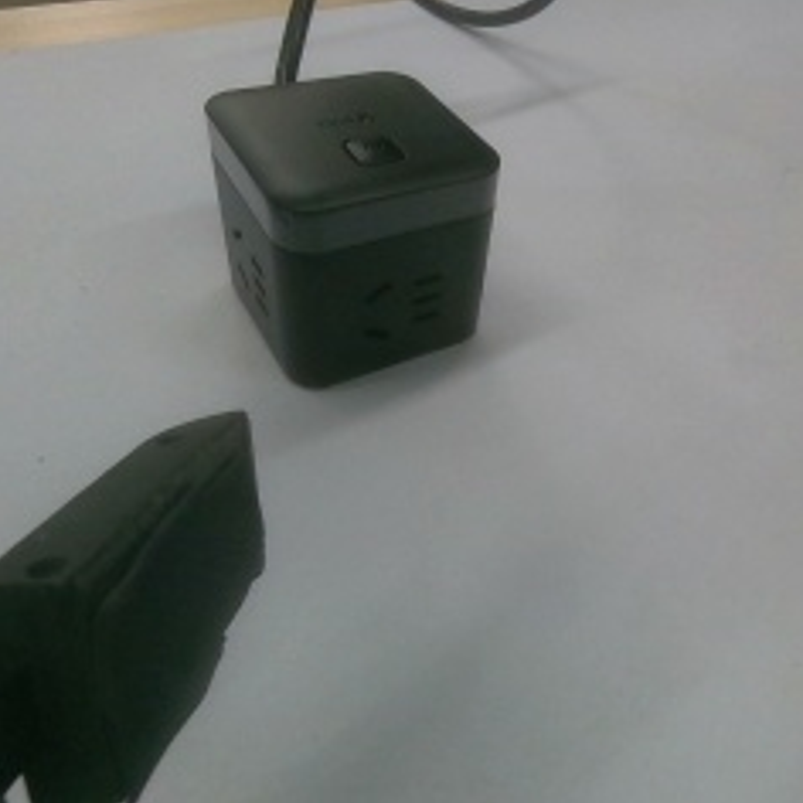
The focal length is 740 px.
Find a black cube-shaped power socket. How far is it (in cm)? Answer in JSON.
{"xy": [358, 171], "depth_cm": 17.1}
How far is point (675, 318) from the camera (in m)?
0.242
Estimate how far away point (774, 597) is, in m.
0.175
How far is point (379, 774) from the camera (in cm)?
13.8
